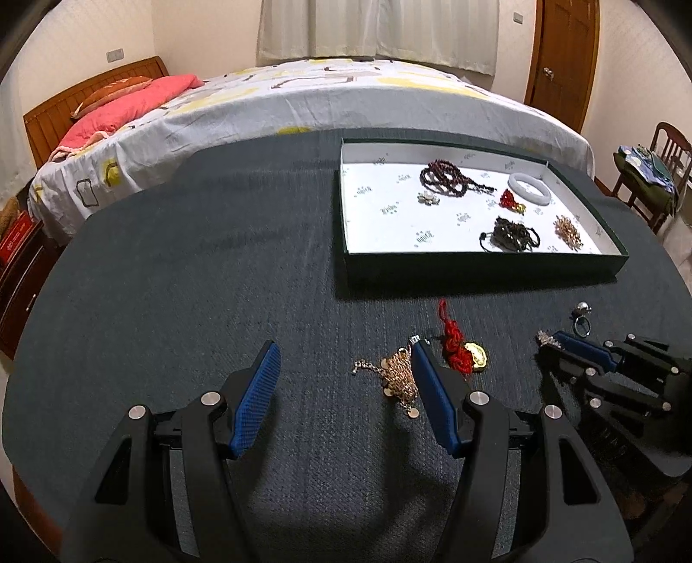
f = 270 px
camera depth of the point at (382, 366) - 0.15 m
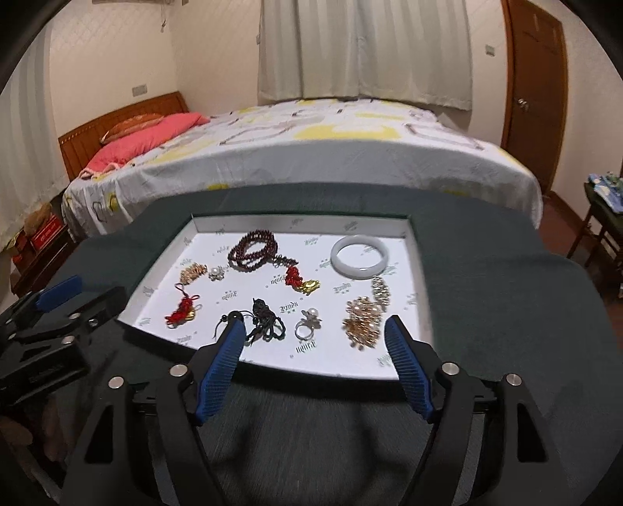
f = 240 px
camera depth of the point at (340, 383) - 0.17 m
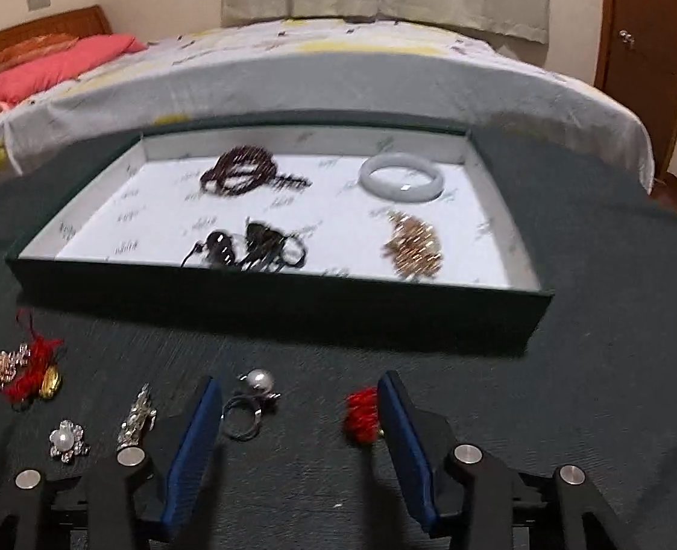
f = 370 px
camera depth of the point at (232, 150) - 0.30 m
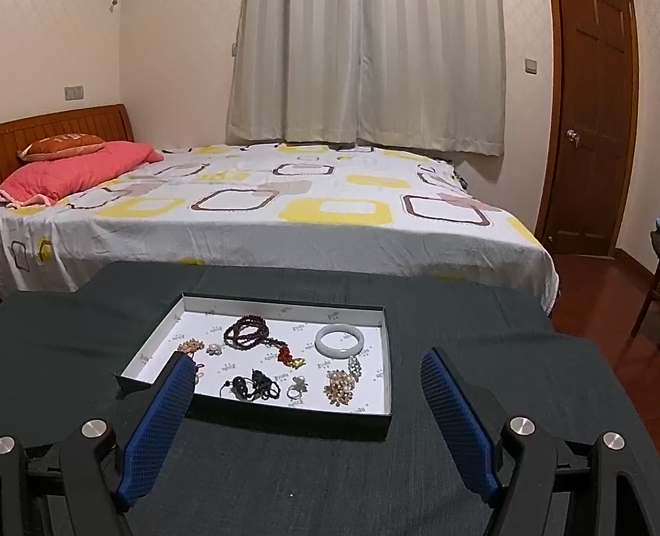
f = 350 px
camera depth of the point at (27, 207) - 0.93 m
